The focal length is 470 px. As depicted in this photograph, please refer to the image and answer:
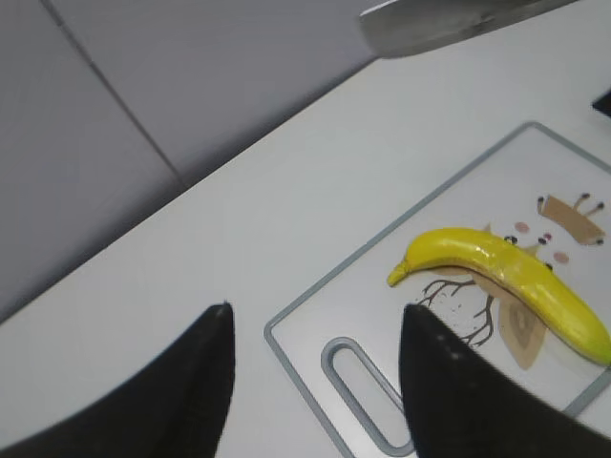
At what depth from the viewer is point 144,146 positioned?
0.564 m

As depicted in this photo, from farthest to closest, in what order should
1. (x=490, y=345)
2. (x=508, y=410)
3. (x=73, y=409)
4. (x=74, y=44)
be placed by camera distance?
(x=73, y=409)
(x=74, y=44)
(x=490, y=345)
(x=508, y=410)

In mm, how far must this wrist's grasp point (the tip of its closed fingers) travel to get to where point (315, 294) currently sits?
355

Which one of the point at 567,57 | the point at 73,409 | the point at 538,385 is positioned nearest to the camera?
the point at 538,385

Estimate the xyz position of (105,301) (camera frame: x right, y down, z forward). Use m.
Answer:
(-0.240, 0.102, 0.559)

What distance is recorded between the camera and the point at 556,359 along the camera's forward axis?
380 mm

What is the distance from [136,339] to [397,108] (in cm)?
40.5

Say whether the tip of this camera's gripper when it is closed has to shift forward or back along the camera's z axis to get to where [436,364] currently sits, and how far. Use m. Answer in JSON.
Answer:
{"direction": "back", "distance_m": 0.030}

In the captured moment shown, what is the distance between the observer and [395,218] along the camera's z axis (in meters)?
0.496

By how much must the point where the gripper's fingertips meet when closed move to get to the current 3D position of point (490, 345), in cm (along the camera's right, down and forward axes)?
(15.2, 7.8, 27.9)

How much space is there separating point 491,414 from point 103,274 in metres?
0.583

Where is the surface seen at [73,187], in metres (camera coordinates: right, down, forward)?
(-0.271, -0.032, 0.545)

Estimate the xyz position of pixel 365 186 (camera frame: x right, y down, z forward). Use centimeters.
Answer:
(6.5, -3.3, 52.9)

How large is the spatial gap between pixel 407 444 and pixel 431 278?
14.5cm

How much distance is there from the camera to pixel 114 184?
572mm

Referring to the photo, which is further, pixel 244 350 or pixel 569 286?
pixel 244 350

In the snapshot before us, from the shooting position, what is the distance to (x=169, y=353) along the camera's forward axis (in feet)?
0.300

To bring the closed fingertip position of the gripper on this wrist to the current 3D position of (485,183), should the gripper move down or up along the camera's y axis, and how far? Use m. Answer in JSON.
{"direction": "up", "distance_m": 0.065}

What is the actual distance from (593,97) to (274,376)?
0.436 metres

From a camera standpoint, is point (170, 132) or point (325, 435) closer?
point (325, 435)

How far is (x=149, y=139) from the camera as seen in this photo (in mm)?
561

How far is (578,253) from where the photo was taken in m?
0.418

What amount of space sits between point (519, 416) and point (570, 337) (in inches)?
13.43

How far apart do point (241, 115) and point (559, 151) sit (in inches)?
14.68

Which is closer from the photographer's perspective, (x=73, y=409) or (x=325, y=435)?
(x=325, y=435)

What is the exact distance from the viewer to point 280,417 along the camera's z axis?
428 mm

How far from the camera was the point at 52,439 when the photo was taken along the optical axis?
0.210 ft
